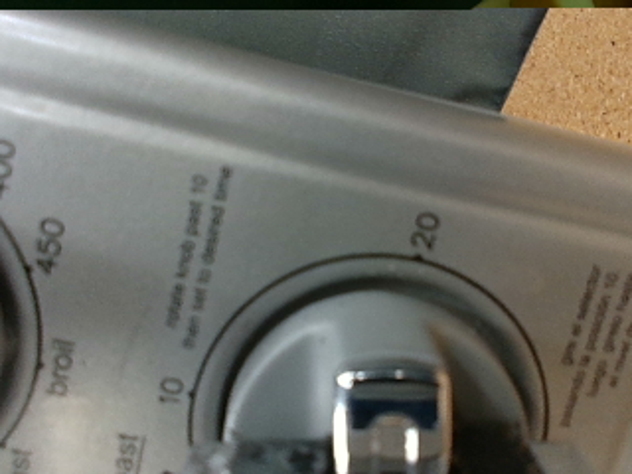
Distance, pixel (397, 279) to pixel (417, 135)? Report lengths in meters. about 0.017 m
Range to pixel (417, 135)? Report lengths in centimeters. about 6.7 cm
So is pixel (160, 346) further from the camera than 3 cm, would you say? yes
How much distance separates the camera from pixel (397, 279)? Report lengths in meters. about 0.070 m
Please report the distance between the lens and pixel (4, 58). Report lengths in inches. about 2.5 in
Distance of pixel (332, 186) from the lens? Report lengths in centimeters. about 6.7 cm
